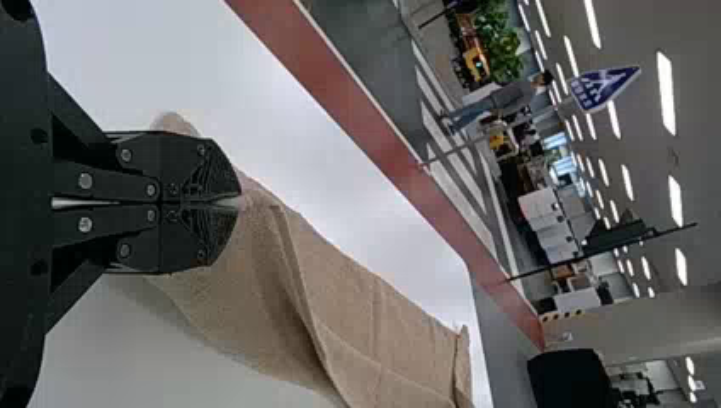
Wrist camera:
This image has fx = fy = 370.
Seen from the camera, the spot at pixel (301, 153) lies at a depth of 55.6 cm.
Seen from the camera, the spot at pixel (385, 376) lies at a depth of 50.5 cm.
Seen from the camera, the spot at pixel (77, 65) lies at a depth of 31.0 cm.
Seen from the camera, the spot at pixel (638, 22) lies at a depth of 451.5 cm.
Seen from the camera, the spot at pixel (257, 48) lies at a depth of 56.0 cm.
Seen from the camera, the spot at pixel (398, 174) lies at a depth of 329.5 cm.
